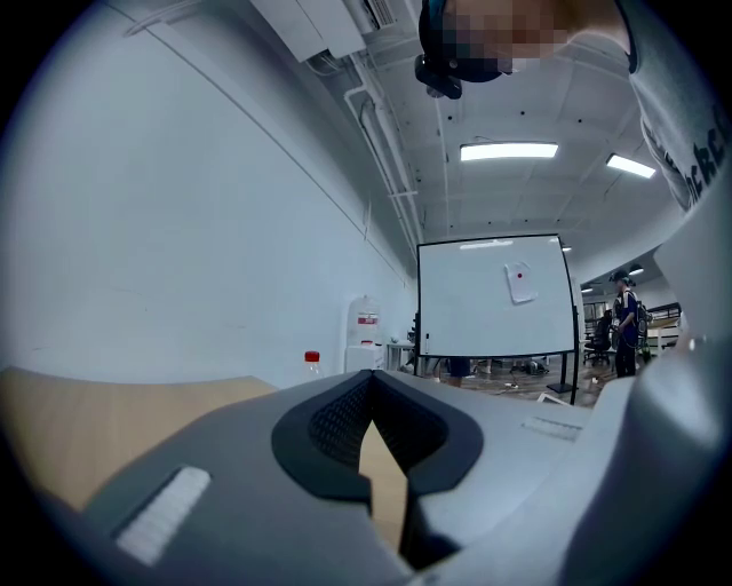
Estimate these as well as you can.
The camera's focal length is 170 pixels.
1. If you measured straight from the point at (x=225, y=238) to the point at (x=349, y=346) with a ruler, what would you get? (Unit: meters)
1.24 m
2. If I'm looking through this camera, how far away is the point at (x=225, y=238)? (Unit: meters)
0.60 m
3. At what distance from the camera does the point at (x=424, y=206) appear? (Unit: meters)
3.28 m
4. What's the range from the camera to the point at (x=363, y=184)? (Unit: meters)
1.96 m
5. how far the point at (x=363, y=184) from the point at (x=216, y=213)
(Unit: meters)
1.82 m
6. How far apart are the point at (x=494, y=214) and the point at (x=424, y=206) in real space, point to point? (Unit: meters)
1.72 m
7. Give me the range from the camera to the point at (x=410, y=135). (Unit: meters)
1.76 m
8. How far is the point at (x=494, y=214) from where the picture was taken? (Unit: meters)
3.25 m
